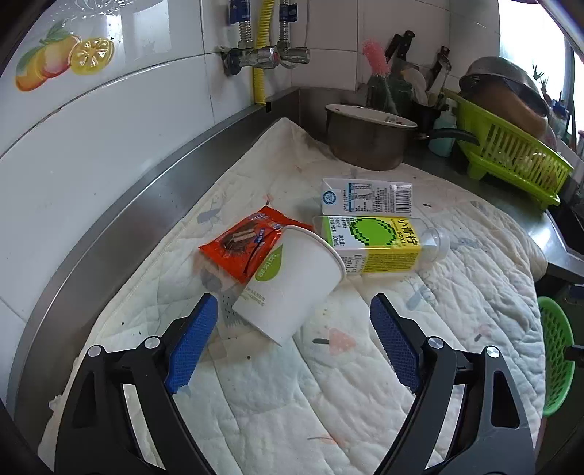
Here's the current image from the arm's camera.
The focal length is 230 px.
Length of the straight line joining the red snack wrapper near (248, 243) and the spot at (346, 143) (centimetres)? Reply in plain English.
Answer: Roughly 26.2 cm.
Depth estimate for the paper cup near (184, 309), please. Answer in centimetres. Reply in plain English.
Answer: I don't see the paper cup anywhere in the frame.
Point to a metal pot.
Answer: (367, 137)
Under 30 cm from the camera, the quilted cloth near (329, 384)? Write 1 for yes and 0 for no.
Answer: 1
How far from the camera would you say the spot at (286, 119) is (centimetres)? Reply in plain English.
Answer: I'd say 42.4 cm.
